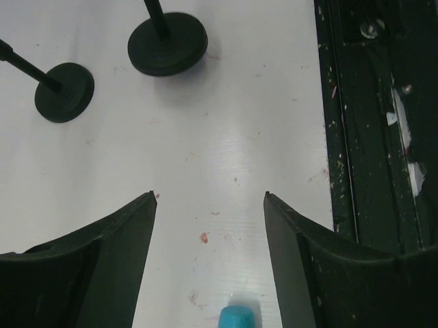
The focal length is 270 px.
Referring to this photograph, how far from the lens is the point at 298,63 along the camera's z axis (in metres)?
0.379

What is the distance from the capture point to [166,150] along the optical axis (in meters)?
0.392

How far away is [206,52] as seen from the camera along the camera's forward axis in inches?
16.51

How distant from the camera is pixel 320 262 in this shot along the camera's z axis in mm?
67

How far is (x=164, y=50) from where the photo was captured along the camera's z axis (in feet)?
1.117

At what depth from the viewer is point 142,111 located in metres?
0.419

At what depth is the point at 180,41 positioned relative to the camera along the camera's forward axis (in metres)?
0.341

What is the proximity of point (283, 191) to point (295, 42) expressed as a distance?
0.220 m

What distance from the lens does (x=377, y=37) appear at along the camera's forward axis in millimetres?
358

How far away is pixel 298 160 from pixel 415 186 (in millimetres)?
134

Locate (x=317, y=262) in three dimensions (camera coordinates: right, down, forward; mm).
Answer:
(25, 25, 70)

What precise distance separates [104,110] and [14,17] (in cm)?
34.3

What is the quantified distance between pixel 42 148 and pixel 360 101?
0.495 metres

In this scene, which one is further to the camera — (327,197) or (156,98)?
(156,98)

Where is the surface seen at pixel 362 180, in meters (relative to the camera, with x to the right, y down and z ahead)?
(0.171, 0.016, 0.321)

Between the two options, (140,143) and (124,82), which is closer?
(140,143)

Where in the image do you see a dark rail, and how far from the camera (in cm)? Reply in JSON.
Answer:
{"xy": [373, 122], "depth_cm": 33.6}

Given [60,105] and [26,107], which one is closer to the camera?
[60,105]
